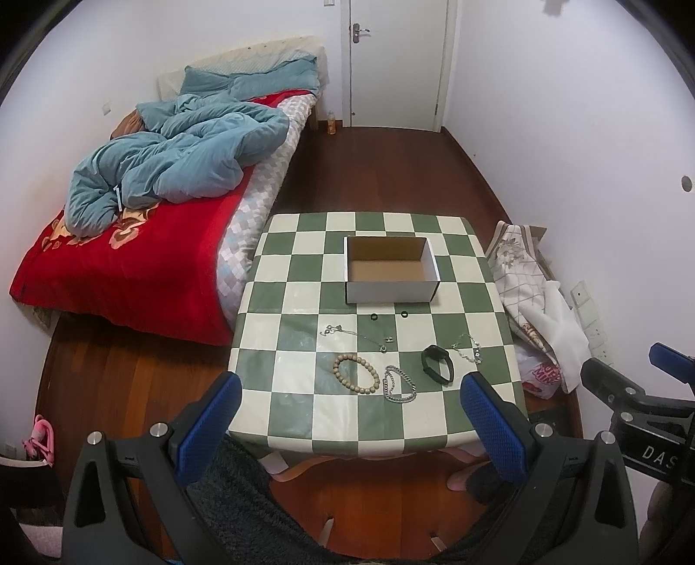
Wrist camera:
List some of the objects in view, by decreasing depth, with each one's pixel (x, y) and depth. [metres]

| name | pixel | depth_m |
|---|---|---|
| blue duvet | [192, 146] | 0.690 |
| white cardboard box | [377, 269] | 0.598 |
| black fitness band | [437, 353] | 0.465 |

